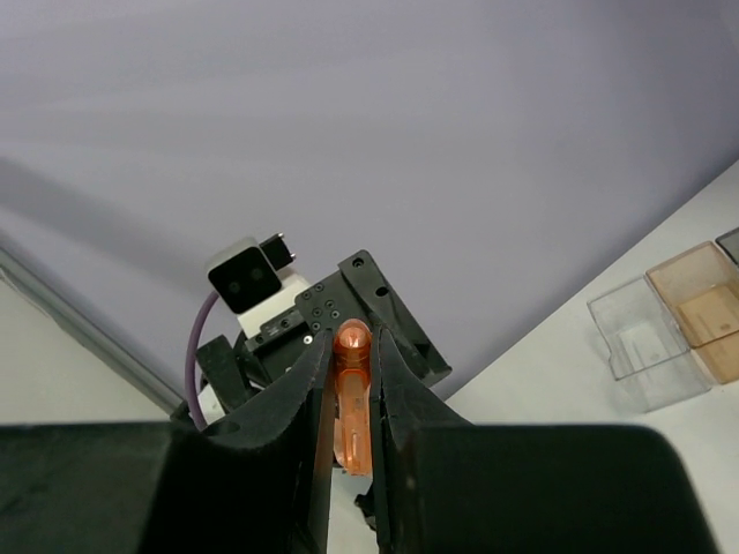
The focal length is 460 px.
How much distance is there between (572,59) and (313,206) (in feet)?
1.443

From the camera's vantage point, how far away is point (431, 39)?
25.12 inches

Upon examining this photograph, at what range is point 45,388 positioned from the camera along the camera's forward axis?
27.37 inches

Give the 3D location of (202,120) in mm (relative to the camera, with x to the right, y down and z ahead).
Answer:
(-236, -223, 633)

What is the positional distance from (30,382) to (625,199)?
38.66 inches

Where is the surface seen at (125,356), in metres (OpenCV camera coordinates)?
(-0.384, 0.118, 0.706)

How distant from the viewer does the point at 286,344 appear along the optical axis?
308 mm

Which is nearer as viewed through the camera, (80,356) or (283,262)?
(283,262)

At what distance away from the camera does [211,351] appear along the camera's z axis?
288mm

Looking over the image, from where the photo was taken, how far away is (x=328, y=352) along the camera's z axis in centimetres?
12.1

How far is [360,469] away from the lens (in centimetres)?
14.8

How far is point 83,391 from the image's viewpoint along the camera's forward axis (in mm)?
707

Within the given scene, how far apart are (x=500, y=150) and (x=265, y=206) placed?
368 mm

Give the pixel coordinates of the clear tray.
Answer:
(644, 337)

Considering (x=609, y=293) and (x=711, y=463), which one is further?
(x=609, y=293)

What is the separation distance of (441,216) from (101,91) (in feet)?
1.674

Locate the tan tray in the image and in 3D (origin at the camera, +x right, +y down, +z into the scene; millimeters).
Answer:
(696, 307), at (407, 34, 565)

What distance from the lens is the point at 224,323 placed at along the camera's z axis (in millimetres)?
727

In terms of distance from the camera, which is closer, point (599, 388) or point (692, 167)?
point (599, 388)
